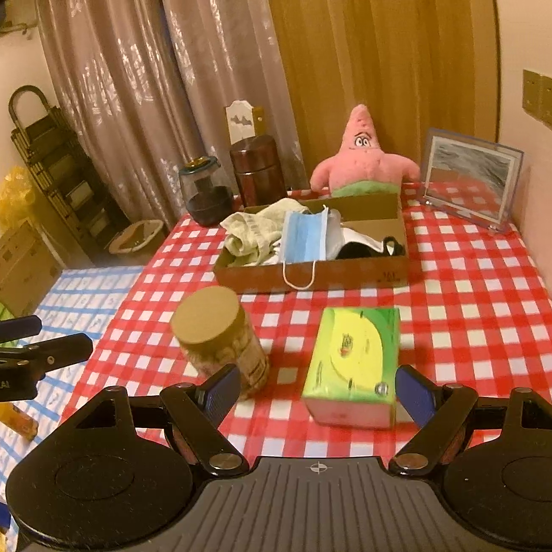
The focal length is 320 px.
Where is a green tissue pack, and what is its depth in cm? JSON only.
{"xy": [348, 388], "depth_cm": 31.1}
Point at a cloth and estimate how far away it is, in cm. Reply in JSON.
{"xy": [251, 234], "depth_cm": 58.2}
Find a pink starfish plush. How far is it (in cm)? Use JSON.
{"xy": [360, 169], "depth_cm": 60.8}
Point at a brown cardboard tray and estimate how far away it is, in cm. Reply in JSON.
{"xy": [374, 215], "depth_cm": 65.3}
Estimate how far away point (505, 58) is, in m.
0.454
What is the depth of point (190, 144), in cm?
155.7
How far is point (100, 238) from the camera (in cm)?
193.7
